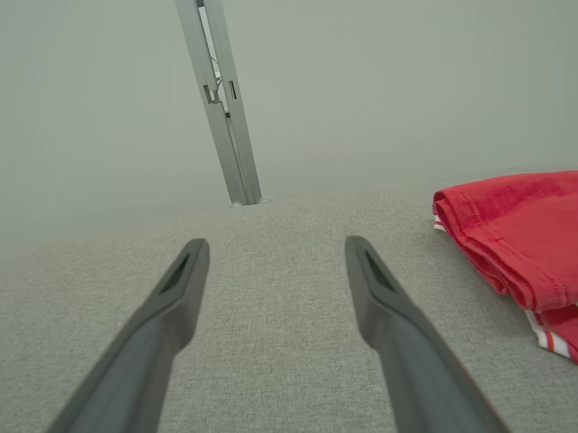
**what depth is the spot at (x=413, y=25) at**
~61.8 centimetres

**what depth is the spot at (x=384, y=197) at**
~42.8 centimetres

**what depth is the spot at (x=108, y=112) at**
~69.8 centimetres

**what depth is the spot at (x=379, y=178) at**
~75.5 centimetres

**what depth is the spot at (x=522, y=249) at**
~23.9 centimetres

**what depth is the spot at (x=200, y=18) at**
~61.7 centimetres

